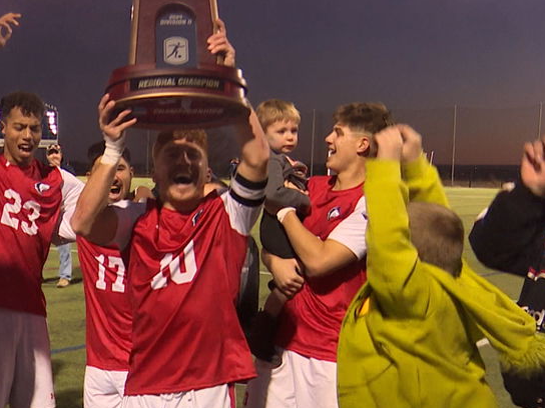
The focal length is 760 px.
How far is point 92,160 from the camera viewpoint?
16.9ft

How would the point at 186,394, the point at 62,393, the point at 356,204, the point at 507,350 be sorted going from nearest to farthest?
the point at 507,350 → the point at 186,394 → the point at 356,204 → the point at 62,393

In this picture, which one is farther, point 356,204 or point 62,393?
point 62,393

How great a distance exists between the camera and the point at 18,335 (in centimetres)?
432

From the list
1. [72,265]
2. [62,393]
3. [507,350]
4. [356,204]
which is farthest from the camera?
[72,265]

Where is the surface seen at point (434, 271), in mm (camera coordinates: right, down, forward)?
(539, 229, 2625)

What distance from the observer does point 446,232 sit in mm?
2714

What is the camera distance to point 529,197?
333 centimetres

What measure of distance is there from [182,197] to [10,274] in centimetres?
159

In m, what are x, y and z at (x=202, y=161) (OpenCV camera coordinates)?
(-0.31, -0.18, 3.31)

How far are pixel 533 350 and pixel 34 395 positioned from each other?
2.88 metres

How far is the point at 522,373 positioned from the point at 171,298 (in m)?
1.38

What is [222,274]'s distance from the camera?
3.30 m

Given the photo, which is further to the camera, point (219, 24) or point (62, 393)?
point (62, 393)

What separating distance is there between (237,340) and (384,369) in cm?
82

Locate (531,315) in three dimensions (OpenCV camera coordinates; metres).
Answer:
(1.02, 0.44, 3.12)

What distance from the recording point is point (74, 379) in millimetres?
7700

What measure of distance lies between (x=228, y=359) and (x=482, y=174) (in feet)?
138

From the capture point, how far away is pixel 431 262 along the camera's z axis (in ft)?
8.87

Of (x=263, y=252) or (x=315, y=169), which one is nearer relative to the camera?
(x=263, y=252)

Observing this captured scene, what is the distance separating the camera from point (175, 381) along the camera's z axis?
10.2ft

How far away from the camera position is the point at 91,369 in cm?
439

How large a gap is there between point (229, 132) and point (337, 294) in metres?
1.28
